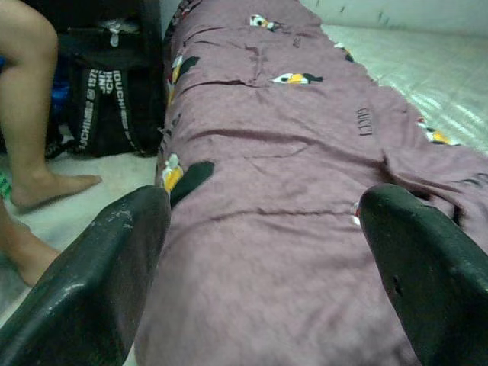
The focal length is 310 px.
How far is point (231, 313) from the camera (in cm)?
28.3
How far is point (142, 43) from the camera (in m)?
1.038
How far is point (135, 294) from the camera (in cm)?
7.4
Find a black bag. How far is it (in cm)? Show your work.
Position in the image: (114, 110)
Endpoints: (70, 93), (162, 90)
Size in the image = √((162 - 70)² + (93 - 90)²) = 92 px
True size ≈ 29.3 cm
Distance from the camera = focal length × true size / size in the image = 310 × 29.3 / 92 = 98.7 cm
